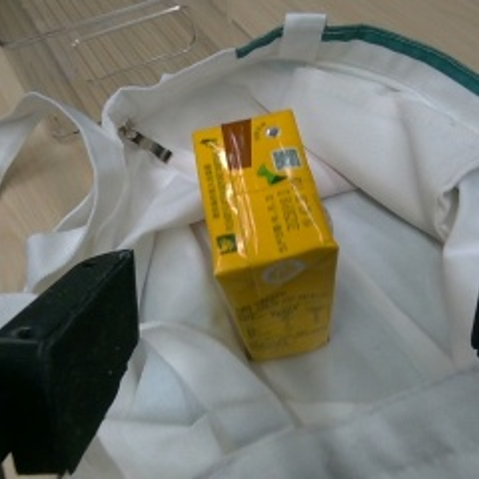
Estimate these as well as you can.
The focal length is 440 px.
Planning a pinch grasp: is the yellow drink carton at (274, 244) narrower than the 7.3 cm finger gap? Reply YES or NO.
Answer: YES
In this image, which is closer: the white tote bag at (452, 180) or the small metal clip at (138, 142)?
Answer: The white tote bag
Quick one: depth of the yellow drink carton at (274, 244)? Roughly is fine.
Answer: 0.14 m
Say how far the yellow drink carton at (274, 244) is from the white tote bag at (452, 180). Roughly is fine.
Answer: 0.12 m
